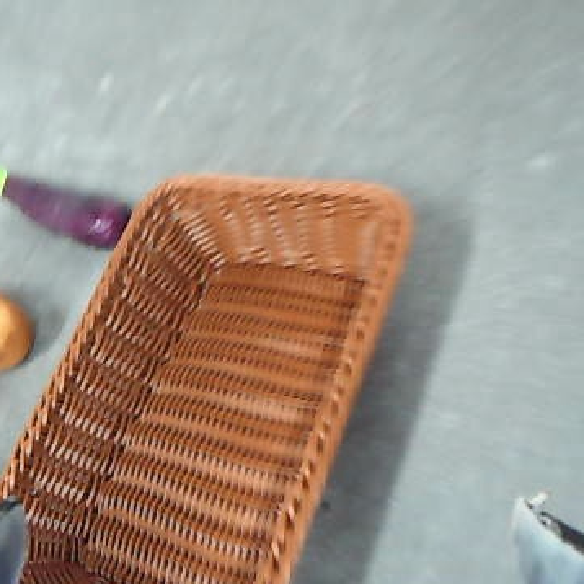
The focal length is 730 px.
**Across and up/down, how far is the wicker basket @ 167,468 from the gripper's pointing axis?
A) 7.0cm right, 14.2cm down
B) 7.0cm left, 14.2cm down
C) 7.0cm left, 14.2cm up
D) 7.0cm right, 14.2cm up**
B

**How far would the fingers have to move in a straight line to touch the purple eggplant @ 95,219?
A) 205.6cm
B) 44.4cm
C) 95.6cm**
B

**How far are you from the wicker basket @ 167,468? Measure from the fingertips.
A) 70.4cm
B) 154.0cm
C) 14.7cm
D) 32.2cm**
D

